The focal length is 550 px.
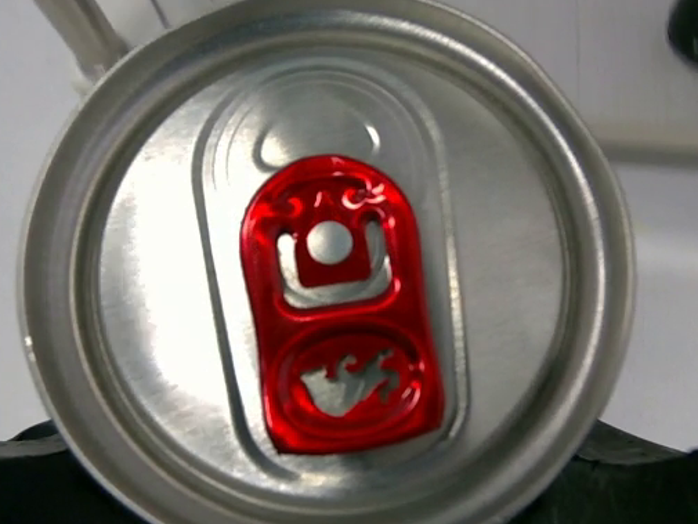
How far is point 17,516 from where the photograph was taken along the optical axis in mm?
31

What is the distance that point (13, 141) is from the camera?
1.170 feet

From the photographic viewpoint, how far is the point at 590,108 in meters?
0.252

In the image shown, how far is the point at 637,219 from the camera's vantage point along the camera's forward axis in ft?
0.975

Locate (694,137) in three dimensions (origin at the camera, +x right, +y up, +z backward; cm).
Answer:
(16.6, 6.0, -25.4)

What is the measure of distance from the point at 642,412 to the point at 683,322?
0.054 m

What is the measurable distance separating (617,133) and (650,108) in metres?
0.017

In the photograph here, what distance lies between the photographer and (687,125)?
0.249 metres

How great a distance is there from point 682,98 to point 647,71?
2.1 centimetres

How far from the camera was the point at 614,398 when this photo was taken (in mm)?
263

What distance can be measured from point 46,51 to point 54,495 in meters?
0.432

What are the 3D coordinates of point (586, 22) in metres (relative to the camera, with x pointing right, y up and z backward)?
(0.120, 0.121, -0.270)

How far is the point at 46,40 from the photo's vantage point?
387 millimetres

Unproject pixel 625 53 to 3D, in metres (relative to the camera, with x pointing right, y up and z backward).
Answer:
(0.135, 0.102, -0.261)

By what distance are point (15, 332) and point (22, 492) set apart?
1.062 feet

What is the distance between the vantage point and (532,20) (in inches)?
10.77

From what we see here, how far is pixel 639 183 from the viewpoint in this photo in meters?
0.305
